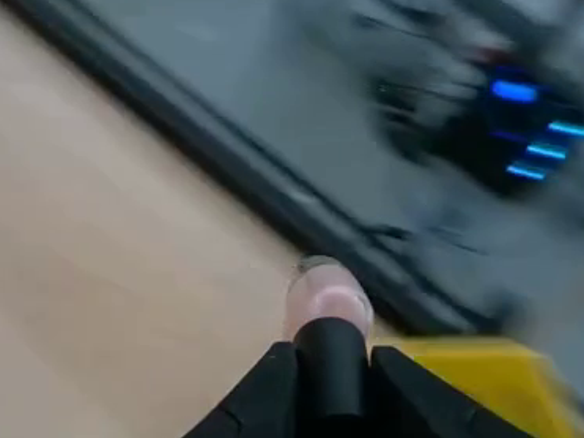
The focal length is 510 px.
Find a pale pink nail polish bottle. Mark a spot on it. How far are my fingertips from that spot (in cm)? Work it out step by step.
Where the fingertips would meet: pixel (327, 364), depth: about 10.9 cm
Pale pink nail polish bottle: pixel (326, 306), depth: about 11.5 cm
Forward = object depth - fingertip depth = 11.5 - 10.9 = 0.6 cm
Right of the fingertips: about 0.0 cm
Down from the fingertips: about -1.2 cm
Straight-line distance = sqrt(forward^2 + right^2 + down^2) = sqrt(0.6^2 + 0.0^2 + (-1.2)^2) = 1.3 cm
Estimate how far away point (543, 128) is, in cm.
166.6
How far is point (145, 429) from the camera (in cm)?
22.9
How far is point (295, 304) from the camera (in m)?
0.122
